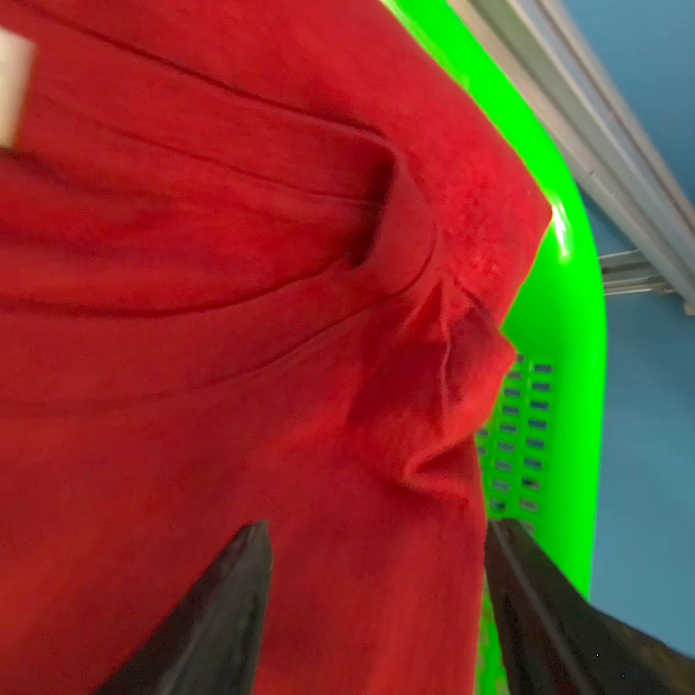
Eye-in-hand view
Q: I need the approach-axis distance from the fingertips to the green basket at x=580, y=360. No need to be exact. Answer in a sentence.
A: The axial distance from the jaws to the green basket at x=580, y=360 is 8cm.
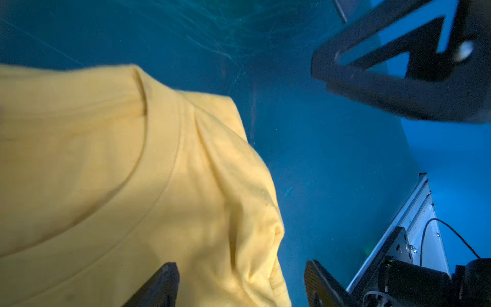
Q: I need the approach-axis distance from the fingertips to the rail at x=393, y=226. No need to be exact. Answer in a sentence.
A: The axial distance from the jaws to the rail at x=393, y=226 is 15cm.
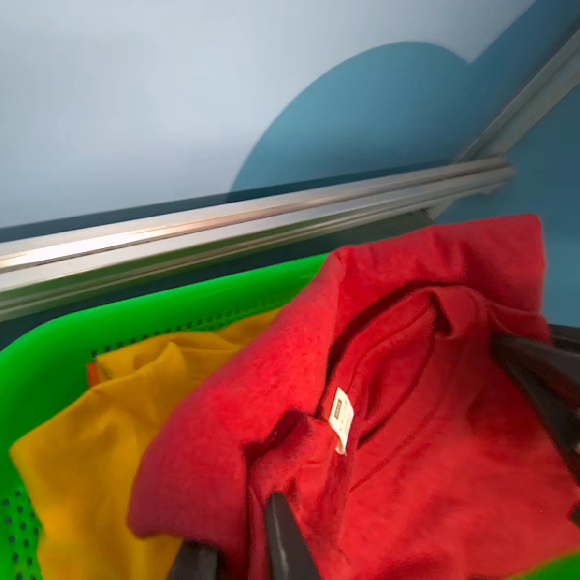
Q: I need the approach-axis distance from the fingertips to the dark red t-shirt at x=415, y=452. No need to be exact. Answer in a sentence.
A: The axial distance from the jaws to the dark red t-shirt at x=415, y=452 is 7cm.
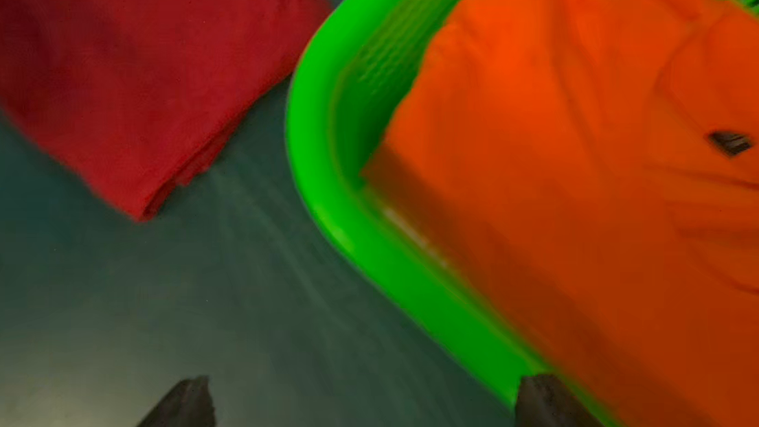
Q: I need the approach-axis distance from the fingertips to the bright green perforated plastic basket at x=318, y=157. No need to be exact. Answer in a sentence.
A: The axial distance from the jaws to the bright green perforated plastic basket at x=318, y=157 is 11cm.
